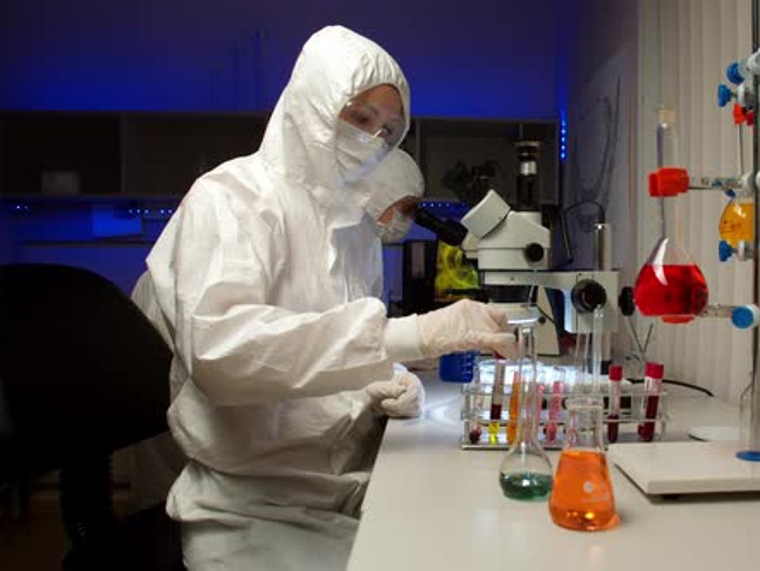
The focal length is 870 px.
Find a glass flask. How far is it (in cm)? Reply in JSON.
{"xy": [669, 255], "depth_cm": 100.6}
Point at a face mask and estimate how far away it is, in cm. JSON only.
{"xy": [356, 152], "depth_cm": 138.0}
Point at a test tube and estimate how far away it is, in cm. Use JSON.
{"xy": [496, 401], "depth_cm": 114.9}
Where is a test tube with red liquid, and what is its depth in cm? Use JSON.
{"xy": [650, 399], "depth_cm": 114.4}
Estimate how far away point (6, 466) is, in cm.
104.6
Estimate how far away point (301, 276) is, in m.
1.297
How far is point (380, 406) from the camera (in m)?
1.340
